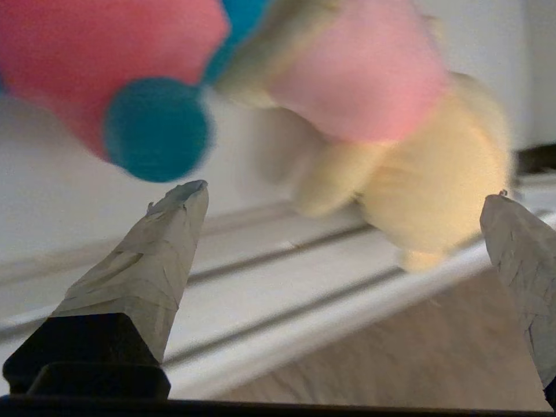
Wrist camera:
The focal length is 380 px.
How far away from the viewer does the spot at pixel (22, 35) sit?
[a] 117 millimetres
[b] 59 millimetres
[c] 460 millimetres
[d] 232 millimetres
a
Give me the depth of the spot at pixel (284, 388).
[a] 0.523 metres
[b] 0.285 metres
b
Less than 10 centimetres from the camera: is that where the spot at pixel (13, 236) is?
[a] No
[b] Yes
a
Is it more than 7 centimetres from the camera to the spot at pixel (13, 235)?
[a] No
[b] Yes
b
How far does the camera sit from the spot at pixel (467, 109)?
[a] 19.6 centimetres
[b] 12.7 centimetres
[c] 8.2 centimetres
a
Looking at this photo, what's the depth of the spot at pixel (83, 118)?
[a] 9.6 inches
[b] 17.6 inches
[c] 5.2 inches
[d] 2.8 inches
c
